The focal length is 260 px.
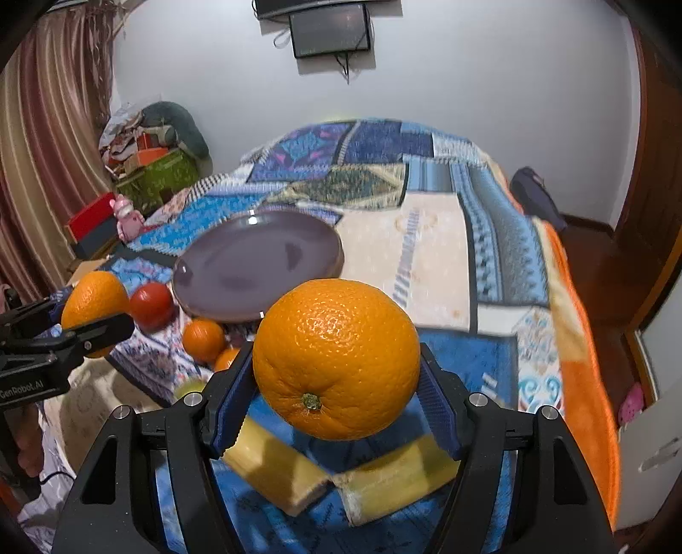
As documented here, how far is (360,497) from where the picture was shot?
0.100 m

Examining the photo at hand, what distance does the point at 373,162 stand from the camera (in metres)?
0.509

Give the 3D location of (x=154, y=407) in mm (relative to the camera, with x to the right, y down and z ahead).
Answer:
(-142, 98, 155)

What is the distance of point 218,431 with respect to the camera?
6.3 cm

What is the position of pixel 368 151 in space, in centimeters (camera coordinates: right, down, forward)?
(7.5, -29.2, 53.2)

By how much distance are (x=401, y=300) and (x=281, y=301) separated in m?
0.147

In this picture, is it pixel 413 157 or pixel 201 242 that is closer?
pixel 201 242

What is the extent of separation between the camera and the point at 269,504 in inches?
4.46

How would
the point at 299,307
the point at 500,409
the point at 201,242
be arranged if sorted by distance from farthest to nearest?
the point at 201,242
the point at 299,307
the point at 500,409

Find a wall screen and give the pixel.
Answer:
(330, 30)

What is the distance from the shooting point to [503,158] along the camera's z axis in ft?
3.853

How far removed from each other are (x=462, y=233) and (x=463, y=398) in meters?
0.225

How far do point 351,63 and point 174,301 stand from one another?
1.411 metres

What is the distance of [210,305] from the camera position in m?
0.234

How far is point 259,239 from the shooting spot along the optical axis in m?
0.322

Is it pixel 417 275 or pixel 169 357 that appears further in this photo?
pixel 417 275

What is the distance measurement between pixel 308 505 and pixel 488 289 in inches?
8.85

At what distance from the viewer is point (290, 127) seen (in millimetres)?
1324
